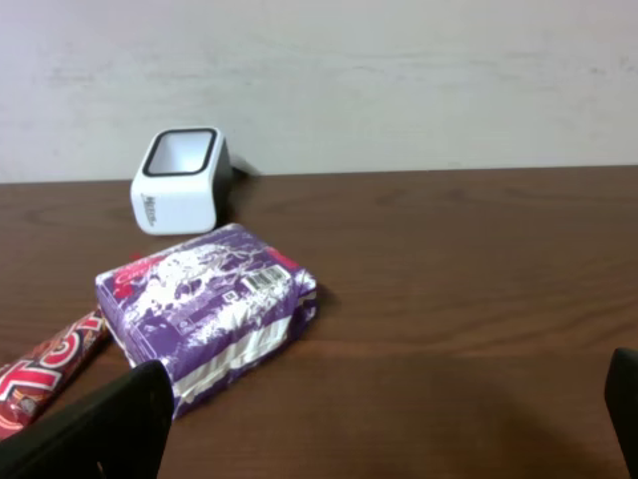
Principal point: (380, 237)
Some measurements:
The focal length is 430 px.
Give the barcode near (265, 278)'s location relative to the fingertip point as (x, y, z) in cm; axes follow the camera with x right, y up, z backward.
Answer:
(-8.1, 0.6, -21.1)
